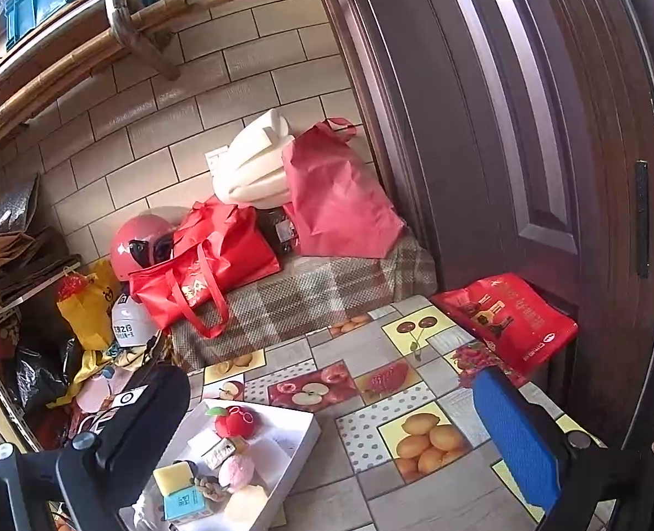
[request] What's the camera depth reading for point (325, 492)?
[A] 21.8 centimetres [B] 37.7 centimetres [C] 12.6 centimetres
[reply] [B]
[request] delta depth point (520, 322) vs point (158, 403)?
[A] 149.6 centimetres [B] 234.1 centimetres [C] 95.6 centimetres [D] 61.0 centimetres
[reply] [D]
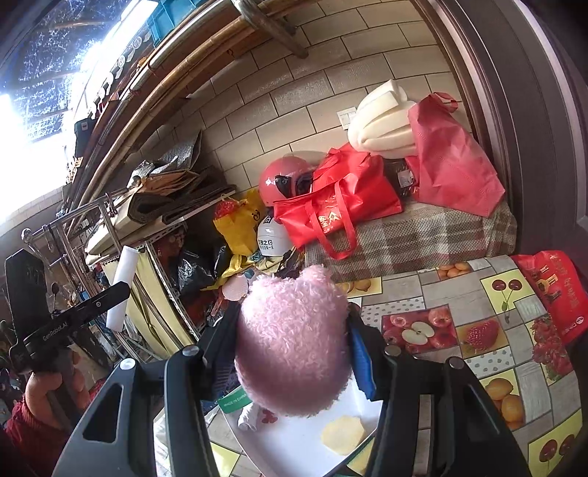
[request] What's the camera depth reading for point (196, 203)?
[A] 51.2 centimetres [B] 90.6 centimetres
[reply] [B]
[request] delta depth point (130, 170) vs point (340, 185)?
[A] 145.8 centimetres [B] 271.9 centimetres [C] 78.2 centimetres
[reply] [C]
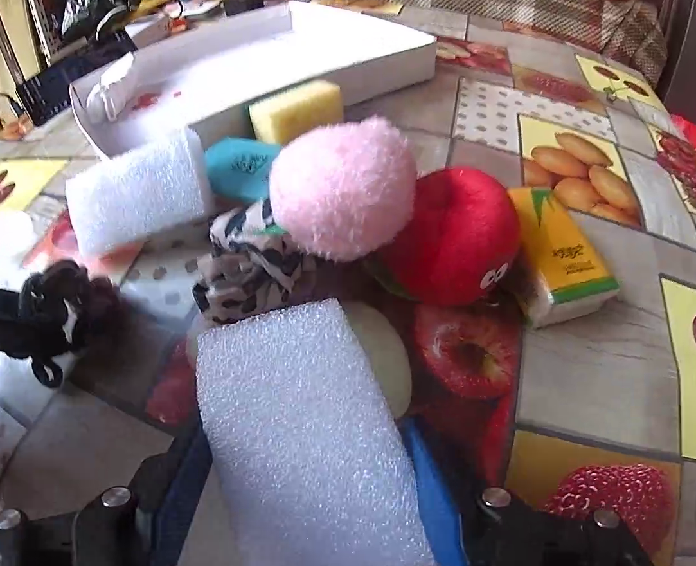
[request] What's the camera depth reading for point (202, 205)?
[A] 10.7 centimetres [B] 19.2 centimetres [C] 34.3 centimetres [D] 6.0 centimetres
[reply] [B]
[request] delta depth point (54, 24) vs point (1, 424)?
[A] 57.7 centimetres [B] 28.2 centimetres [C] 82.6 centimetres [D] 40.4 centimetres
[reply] [A]
